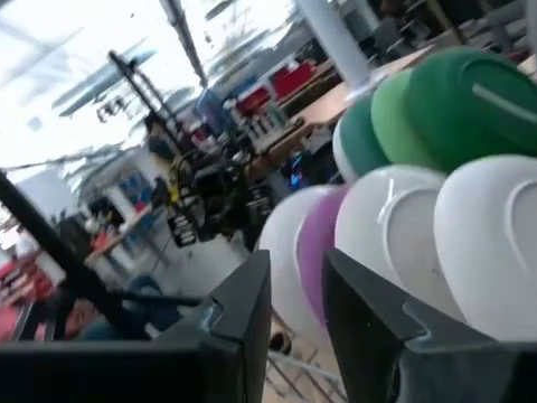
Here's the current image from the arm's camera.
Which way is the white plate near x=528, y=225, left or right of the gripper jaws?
Right
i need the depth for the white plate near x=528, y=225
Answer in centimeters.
26 cm
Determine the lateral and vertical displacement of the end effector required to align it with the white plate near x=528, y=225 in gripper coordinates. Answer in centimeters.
18 cm right; 5 cm down
